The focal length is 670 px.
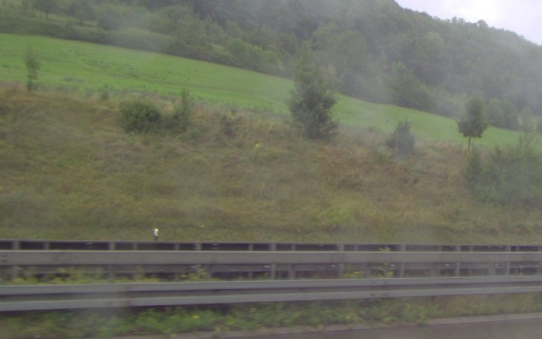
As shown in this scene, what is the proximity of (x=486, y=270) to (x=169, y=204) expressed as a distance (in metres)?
23.5

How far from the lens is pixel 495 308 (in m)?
11.6

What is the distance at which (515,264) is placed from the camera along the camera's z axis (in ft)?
42.2

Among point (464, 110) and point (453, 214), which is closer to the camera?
point (453, 214)

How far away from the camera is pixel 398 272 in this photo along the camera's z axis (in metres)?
13.2

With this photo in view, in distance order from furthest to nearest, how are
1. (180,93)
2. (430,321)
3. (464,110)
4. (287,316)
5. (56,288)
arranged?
1. (464,110)
2. (180,93)
3. (430,321)
4. (287,316)
5. (56,288)

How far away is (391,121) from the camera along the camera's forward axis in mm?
49115

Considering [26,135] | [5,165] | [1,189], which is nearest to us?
[1,189]

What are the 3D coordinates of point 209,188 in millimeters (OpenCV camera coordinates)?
(-3139, 1021, 36713)

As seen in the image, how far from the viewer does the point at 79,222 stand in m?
31.4

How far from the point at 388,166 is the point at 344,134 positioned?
18.2 feet

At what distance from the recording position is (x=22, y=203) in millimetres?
31334

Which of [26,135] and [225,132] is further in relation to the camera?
[225,132]

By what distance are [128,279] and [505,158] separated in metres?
39.6

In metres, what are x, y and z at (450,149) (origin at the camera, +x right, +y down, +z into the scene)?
(13.83, -1.58, 50.70)

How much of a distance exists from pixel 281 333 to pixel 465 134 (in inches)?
1746

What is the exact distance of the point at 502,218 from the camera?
4053cm

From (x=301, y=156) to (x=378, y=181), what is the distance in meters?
5.06

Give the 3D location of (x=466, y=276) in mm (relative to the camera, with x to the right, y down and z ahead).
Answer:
(3418, 1790, 11355)

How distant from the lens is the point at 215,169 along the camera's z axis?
38.8 meters

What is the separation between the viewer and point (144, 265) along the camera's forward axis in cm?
1145

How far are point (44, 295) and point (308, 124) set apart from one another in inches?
1480

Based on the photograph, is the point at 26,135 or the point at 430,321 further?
the point at 26,135
